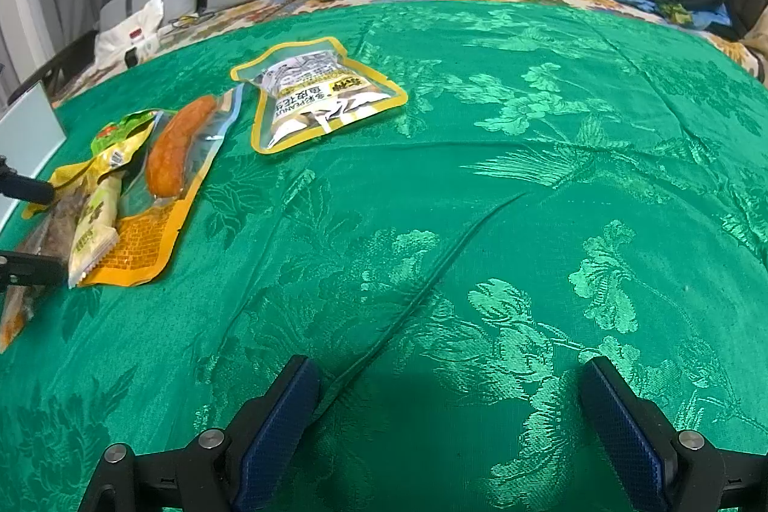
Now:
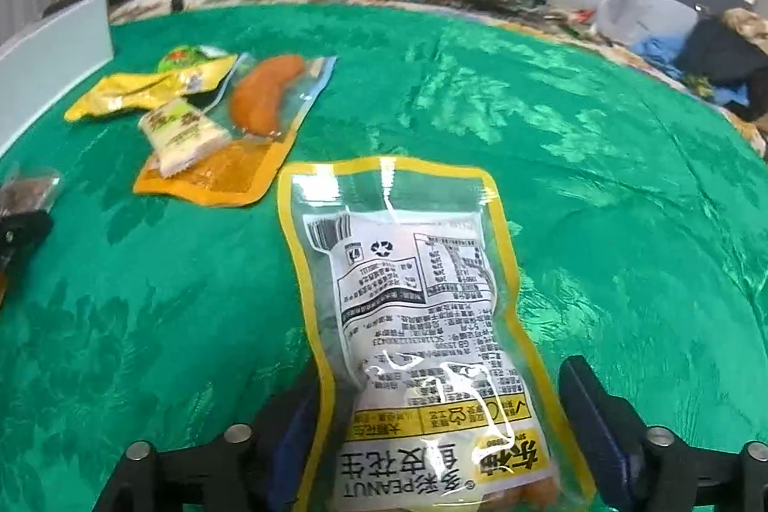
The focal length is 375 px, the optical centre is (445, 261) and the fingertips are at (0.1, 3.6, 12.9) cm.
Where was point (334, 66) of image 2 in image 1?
[243, 95]
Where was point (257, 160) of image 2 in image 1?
[162, 226]
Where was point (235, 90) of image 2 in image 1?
[150, 153]
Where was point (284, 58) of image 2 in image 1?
[194, 103]
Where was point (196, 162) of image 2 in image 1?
[116, 244]
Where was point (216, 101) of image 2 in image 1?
[143, 168]
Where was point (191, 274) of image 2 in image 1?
[123, 359]
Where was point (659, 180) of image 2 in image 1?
[630, 129]
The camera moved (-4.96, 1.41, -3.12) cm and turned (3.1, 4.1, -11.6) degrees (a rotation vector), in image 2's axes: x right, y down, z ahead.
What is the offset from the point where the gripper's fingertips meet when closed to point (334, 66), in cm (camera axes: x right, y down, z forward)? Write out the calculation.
Match in image 1: (243, 95)
Lens distortion: too large to triangulate
Depth by eye ≈ 26.9 cm
Right of the camera ≈ -9.2 cm
Down from the camera ≈ -16.0 cm
From the fingertips = (right, down, depth) - fingertips = (-9.2, -16.0, 26.9) - (0.1, 3.6, 12.9) = (-9.3, -19.6, 14.0) cm
Between the fingers? no
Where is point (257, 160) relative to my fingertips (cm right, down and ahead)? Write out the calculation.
Match in image 1: (162, 226)
Lens distortion: too large to triangulate
Depth by eye ≈ 17.8 cm
Right of the camera ≈ -10.1 cm
Down from the camera ≈ -5.4 cm
From the fingertips = (right, down, depth) - fingertips = (-10.1, -5.4, 17.8) - (0.1, 3.6, 12.9) = (-10.2, -9.0, 4.9) cm
Between the fingers? no
